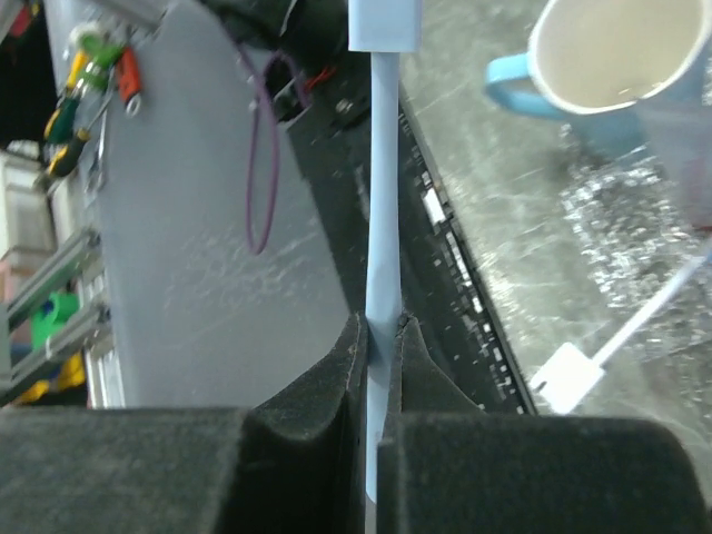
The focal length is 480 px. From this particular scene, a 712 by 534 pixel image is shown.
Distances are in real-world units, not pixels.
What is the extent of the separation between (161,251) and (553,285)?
0.493 meters

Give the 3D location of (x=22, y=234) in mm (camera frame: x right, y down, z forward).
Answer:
(-1575, -156, 2446)

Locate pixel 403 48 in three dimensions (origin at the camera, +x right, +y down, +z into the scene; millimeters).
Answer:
(9, -43, 94)

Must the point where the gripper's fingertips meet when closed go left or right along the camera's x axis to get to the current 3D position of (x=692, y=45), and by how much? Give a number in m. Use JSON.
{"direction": "right", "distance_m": 0.151}

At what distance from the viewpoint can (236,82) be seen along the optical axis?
0.583 metres

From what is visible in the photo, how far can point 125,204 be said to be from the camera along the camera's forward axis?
2.335 ft

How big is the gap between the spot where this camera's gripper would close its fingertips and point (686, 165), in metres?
0.153

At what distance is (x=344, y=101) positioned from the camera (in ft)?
1.529

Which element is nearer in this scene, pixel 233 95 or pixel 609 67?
pixel 609 67

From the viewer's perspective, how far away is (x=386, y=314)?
0.444 ft

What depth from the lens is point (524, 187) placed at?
1.168 ft

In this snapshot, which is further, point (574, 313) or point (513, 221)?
point (513, 221)

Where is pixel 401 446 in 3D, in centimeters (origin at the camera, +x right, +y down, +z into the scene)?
(0.3, 1.2, 3.2)

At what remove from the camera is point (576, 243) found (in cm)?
32.8

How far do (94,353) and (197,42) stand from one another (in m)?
0.448

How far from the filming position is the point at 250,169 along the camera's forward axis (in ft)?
1.798

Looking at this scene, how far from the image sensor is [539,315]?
0.338 meters

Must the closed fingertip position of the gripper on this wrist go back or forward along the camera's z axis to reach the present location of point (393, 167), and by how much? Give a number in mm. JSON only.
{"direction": "back", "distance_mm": 29}

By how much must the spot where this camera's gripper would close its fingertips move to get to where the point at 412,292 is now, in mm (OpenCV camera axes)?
(38, 3, 255)

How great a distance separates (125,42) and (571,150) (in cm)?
70.9

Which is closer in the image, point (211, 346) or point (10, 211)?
point (211, 346)

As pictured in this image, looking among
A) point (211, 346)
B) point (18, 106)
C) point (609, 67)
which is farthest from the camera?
point (18, 106)

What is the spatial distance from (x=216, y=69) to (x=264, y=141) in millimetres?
148

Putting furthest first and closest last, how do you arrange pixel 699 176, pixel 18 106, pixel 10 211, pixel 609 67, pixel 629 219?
pixel 10 211 > pixel 18 106 > pixel 629 219 > pixel 609 67 > pixel 699 176

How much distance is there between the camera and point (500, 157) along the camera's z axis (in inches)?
14.62

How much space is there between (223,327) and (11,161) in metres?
2.618

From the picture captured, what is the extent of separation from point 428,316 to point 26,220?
2.689 meters
